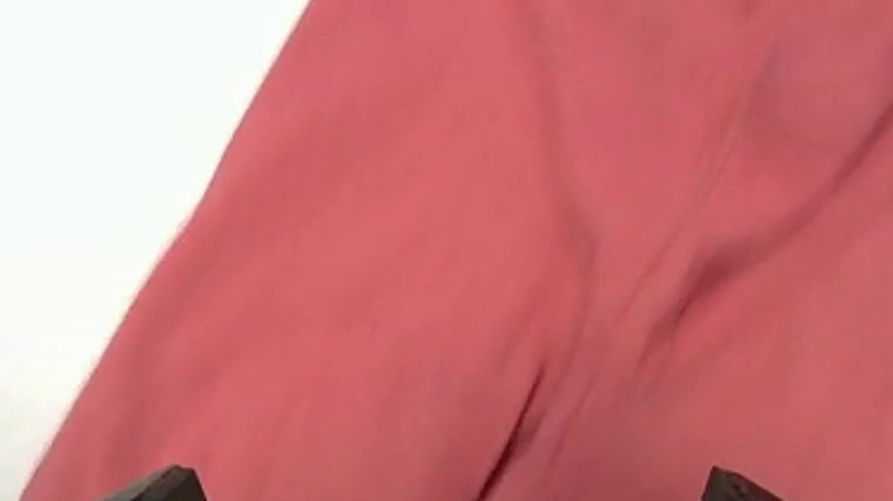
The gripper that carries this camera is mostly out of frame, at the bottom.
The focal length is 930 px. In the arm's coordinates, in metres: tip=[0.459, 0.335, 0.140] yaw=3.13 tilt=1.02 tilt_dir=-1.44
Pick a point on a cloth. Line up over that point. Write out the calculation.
Cloth: pixel (682, 138)
Where the gripper would land: (564, 494)
Offset right in the picture ≈ 0.035 m
Offset up in the picture ≈ 0.100 m
Picture right, in the arm's axes = (cos(yaw), sin(yaw)) = (cos(3.13), sin(3.13)) = (-1.000, 0.012)
Picture up, in the arm's axes = (-sin(yaw), cos(yaw)) = (-0.012, -1.000)
Move = offset right × picture right + offset up × picture up = 0.035 × (-1.000, 0.012) + 0.100 × (-0.012, -1.000) = (-0.036, -0.100) m
New position = tip + move = (0.459, 0.335) + (-0.036, -0.100) = (0.423, 0.235) m
Length of the move = √((-0.036)² + (-0.100)²) = 0.106 m
Lined up already (within 0.02 m)? 0.106 ≥ 0.02, so no
